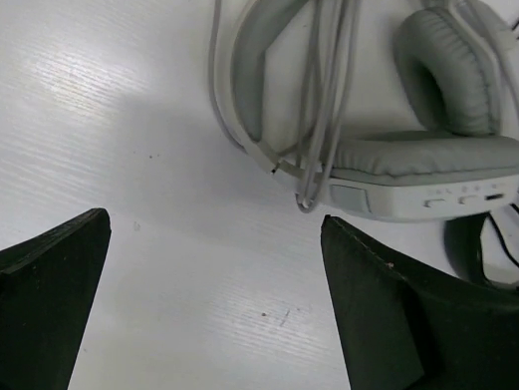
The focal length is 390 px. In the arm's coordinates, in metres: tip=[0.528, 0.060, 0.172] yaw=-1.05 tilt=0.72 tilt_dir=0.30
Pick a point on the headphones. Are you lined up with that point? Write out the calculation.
Headphones: pixel (455, 168)
Going straight down, the gripper lands at: (184, 160)
Offset right in the image ≈ 0.139 m
Offset up in the image ≈ 0.010 m (measured in the arm's xy plane; from this camera angle, the point appears below the landing spot)
Image right, in the arm's axes = (cos(yaw), sin(yaw)) = (cos(-1.05), sin(-1.05)) = (0.498, -0.867)
Image up, in the arm's axes = (-sin(yaw), cos(yaw)) = (0.867, 0.498)
Move = offset right × image right + offset up × image up = 0.139 × (0.498, -0.867) + 0.010 × (0.867, 0.498) = (0.078, -0.116) m
Goal = tip + move = (0.528, 0.060) + (0.078, -0.116) = (0.606, -0.056) m
Distance to move = √(0.078² + (-0.116)²) = 0.140 m
Lined up (within 0.02 m)? 0.140 ≥ 0.02, so no
